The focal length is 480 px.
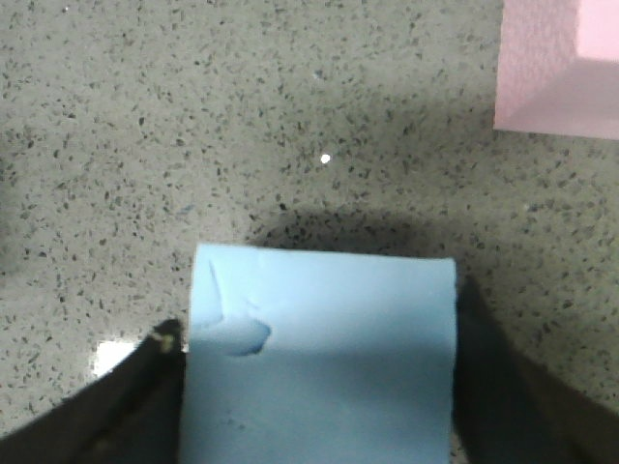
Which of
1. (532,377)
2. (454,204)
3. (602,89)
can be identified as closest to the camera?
(532,377)

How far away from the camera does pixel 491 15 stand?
17.4cm

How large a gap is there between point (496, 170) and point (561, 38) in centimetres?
5.6

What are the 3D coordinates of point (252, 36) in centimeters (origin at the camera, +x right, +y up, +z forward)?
(-2.0, 6.9, 17.9)

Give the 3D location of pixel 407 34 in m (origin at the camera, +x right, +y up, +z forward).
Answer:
(0.037, 0.068, 0.176)

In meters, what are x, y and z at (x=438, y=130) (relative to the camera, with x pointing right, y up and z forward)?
(0.047, 0.032, 0.171)

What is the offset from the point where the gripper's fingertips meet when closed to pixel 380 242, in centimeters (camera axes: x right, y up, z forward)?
(2.3, 2.4, 5.2)

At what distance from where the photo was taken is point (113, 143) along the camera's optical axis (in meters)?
0.18

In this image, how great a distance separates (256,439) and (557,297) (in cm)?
11.6

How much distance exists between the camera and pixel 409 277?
107 millimetres

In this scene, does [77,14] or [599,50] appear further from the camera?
[77,14]

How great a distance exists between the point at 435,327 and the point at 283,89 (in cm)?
10.8

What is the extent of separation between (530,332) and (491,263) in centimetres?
2.6

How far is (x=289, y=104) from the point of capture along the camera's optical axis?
175 mm

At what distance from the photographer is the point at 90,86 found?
0.18 meters

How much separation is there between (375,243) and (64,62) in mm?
135

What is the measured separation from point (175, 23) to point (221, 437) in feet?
0.48

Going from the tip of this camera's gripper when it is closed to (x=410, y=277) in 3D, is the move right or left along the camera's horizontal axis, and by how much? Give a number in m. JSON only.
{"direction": "right", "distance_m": 0.020}

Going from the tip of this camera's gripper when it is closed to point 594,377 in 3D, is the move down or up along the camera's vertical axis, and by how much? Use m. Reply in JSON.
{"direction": "down", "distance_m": 0.020}

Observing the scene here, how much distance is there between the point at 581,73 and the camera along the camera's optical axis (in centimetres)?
11.9

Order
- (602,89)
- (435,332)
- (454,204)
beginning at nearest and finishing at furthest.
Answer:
(435,332), (602,89), (454,204)

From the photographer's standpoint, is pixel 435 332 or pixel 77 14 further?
pixel 77 14

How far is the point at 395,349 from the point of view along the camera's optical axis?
0.10 metres

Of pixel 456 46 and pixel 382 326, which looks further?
pixel 456 46

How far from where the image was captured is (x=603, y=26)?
0.11m

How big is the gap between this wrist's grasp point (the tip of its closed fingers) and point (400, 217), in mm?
69

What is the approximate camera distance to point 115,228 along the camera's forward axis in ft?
0.57
